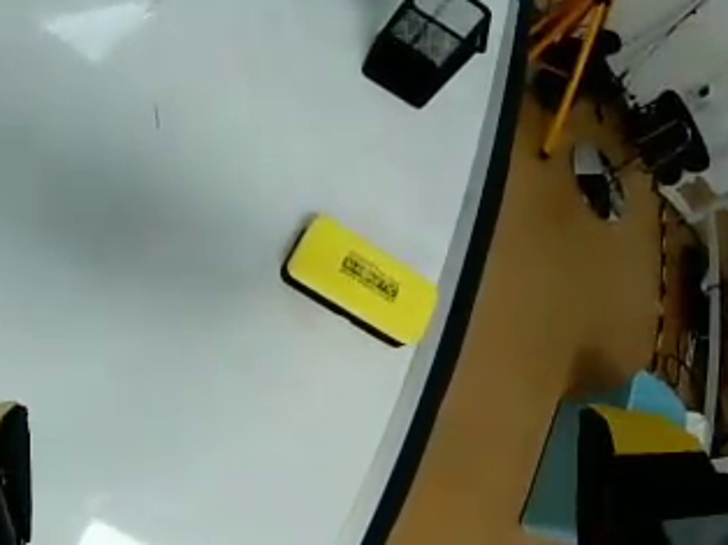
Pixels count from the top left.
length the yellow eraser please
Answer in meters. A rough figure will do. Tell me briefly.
Looks like 0.11 meters.
